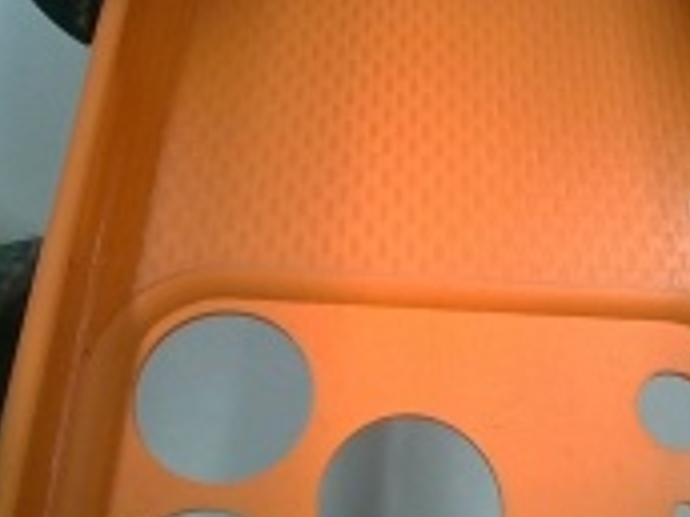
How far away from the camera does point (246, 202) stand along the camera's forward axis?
8.9 cm

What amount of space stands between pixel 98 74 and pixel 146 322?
0.94 inches

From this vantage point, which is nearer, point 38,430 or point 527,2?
point 38,430

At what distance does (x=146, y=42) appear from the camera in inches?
3.58

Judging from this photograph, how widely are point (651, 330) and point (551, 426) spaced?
0.01 metres

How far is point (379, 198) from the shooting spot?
0.09m

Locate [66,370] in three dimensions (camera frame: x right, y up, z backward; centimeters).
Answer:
(-2.4, -1.0, -7.8)

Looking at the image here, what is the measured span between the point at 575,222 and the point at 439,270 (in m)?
0.01

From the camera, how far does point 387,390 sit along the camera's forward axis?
0.08 metres

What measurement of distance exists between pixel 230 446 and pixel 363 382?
9.9cm

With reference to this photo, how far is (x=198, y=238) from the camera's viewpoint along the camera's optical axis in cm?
8.8

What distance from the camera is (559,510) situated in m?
0.08

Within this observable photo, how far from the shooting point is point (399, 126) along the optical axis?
0.09 m

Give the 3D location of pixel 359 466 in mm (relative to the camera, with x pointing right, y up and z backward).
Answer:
(3, -41, -175)

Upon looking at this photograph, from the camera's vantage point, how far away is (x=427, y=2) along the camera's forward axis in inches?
3.90

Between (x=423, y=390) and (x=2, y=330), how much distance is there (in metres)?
0.04

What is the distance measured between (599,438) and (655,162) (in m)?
0.03

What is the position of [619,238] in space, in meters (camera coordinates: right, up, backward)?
(0.028, 0.002, -0.089)

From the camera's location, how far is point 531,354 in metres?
0.08
